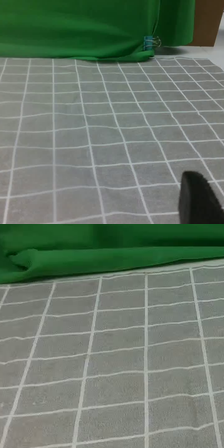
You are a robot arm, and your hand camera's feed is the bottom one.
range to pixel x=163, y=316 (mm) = 531
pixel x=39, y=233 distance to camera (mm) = 652
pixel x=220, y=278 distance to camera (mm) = 580
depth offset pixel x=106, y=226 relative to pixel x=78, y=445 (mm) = 249
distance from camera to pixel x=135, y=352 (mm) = 483
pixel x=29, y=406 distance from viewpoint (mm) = 442
